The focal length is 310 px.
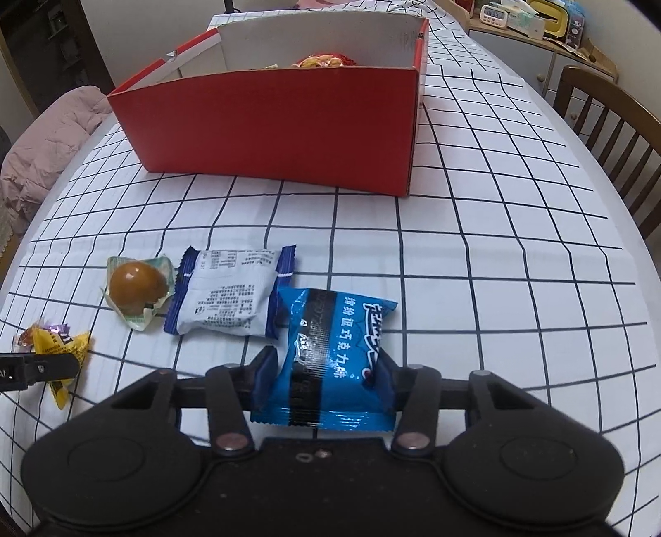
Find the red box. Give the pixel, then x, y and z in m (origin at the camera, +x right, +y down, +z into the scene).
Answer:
(269, 120), at (-0.040, -0.116, 0.197)

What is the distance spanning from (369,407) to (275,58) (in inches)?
16.70

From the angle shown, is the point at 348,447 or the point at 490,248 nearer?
the point at 348,447

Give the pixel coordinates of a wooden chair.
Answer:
(624, 103)

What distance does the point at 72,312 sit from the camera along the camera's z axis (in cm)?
20.9

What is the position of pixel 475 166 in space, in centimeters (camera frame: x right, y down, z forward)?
(14.1, -10.9, 25.1)

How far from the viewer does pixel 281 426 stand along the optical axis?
14.4 cm

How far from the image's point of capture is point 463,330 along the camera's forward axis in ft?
0.576

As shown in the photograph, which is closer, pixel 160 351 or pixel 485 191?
pixel 160 351

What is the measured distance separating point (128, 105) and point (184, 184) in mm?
102

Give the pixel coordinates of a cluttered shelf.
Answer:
(537, 24)

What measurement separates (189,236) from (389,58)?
1.010ft

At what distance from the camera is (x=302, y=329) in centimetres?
13.6

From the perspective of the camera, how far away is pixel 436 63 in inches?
15.52

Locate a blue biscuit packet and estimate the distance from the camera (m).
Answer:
[330, 351], 0.129 m

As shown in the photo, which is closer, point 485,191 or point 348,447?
point 348,447

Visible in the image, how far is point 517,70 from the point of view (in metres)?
0.591

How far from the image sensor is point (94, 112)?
2.424 ft

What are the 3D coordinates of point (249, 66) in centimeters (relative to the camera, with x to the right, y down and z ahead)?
(-10.8, -30.7, 35.2)

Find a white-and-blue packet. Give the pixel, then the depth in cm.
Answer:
(227, 298), 18.2 cm

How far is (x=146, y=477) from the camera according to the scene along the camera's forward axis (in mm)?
41

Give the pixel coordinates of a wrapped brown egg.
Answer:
(136, 284)

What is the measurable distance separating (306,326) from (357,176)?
0.460 feet
